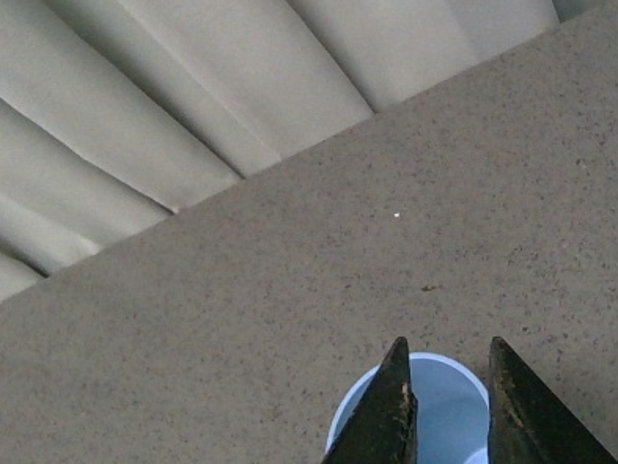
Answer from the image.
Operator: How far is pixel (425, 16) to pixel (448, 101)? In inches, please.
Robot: approx. 2.7 inches
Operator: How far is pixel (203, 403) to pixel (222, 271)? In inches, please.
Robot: approx. 4.5 inches
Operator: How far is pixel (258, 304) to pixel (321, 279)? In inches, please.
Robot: approx. 2.3 inches
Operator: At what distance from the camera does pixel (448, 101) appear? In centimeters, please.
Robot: approx. 48.6 centimeters
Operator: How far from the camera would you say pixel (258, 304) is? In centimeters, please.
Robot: approx. 49.0 centimeters
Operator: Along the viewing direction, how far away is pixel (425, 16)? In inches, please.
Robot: approx. 18.1 inches
